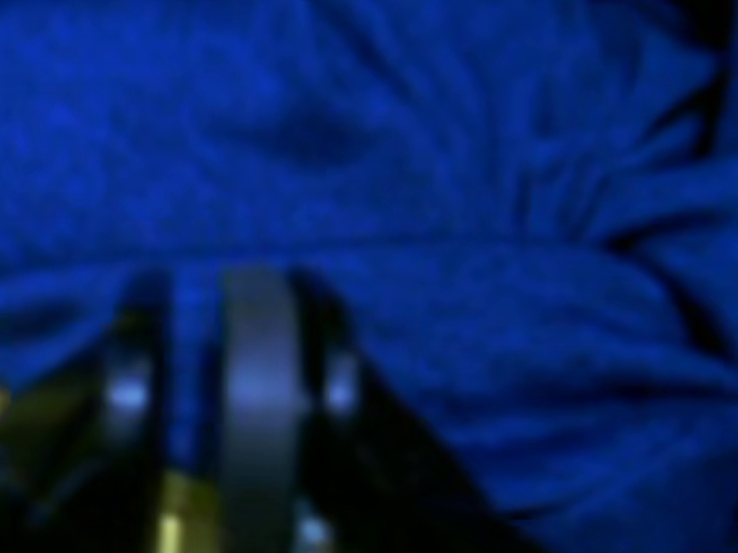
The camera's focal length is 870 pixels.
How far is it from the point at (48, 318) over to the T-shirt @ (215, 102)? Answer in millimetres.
That's roughly 44 mm.

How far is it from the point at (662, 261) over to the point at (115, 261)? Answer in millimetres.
That's roughly 97 mm.

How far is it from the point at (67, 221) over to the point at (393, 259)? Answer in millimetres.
That's roughly 53 mm.

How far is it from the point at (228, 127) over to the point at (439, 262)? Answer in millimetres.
That's roughly 41 mm.

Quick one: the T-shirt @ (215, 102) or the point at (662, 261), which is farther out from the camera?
The more distant is the point at (662, 261).

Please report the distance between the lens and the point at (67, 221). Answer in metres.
About 0.129 m.

